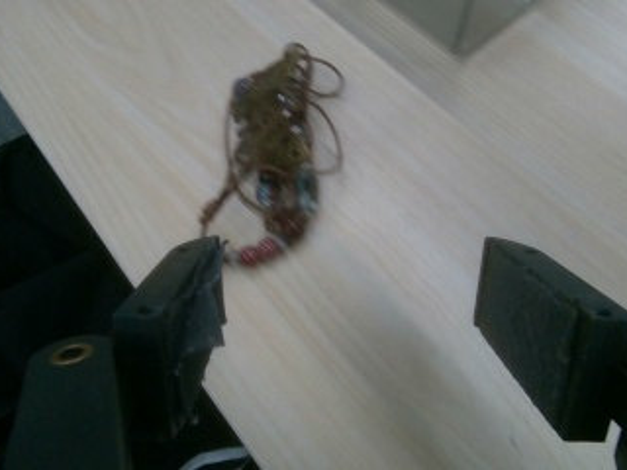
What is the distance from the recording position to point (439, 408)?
0.449 ft

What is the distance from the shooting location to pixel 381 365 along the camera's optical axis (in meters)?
0.142

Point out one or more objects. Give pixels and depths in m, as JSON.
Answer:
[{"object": "box", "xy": [465, 20], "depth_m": 0.154}]

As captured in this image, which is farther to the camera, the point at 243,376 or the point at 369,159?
the point at 369,159

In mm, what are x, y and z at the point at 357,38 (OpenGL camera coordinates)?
(20, 88, -190)

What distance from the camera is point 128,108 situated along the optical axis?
18.9 cm

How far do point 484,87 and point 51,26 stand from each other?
0.210 meters

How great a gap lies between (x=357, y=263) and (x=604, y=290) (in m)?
0.084

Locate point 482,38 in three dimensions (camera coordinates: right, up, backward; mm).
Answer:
(70, 82, -177)

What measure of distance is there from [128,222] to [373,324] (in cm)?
10.4

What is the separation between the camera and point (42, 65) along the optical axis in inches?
7.99

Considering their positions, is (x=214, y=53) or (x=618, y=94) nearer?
(x=618, y=94)

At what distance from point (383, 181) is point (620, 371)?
0.110m

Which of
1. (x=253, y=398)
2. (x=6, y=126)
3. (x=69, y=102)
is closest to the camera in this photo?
(x=253, y=398)

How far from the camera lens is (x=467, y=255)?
0.152 metres

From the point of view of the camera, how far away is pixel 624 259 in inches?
5.82

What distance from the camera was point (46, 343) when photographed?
21.6 centimetres

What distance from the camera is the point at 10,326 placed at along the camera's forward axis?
21.8 centimetres
